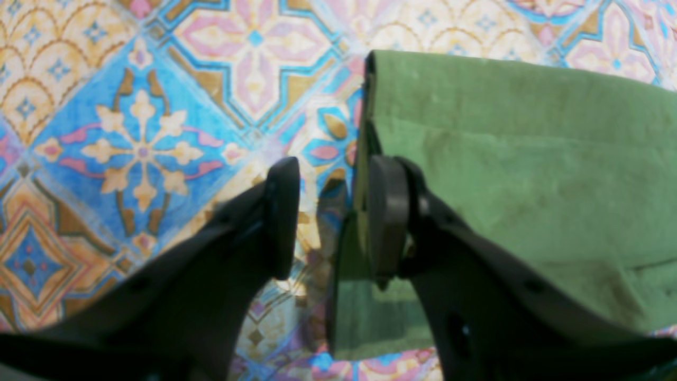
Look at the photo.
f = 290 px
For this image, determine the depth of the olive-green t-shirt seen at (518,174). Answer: About 18.6 centimetres.
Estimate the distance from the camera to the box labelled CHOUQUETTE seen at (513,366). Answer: Not visible.
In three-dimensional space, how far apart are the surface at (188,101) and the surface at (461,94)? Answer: About 16.2 centimetres.
